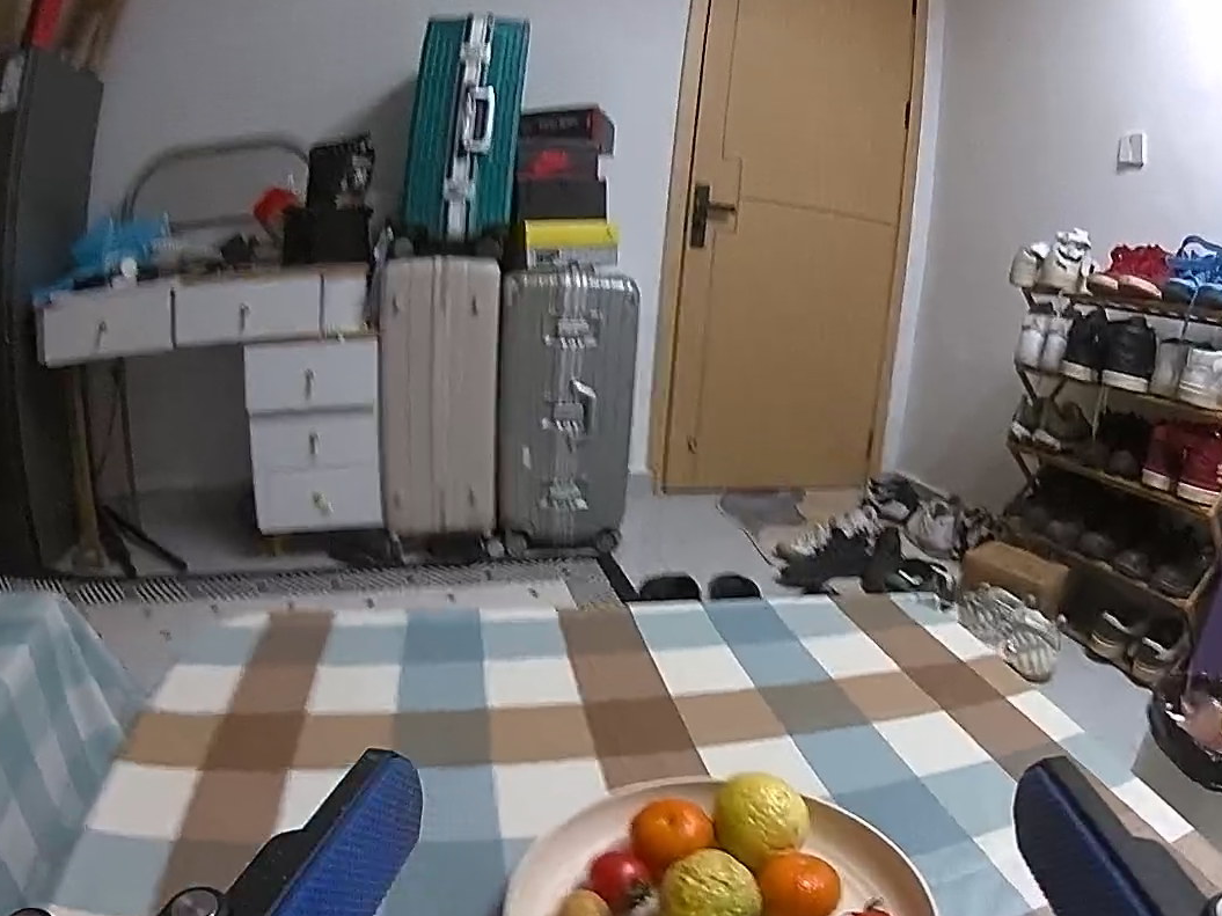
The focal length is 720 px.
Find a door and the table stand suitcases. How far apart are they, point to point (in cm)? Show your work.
Door: at (792, 207), depth ≈ 229.3 cm
Table stand suitcases: at (569, 413), depth ≈ 175.3 cm
Difference across the image ≈ 106.7 cm
Depth difference = 229.3 - 175.3 = 54.0 cm
Distance = √(difference across the image² + depth difference²) = √(106.7² + 54.0²) = 119.6 cm
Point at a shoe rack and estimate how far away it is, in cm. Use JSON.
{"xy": [1128, 439], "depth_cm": 154.6}
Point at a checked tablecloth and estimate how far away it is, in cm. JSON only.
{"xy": [525, 705], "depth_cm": 48.0}
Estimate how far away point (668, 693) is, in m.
0.515
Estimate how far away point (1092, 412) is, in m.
1.722
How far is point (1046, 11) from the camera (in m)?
1.707
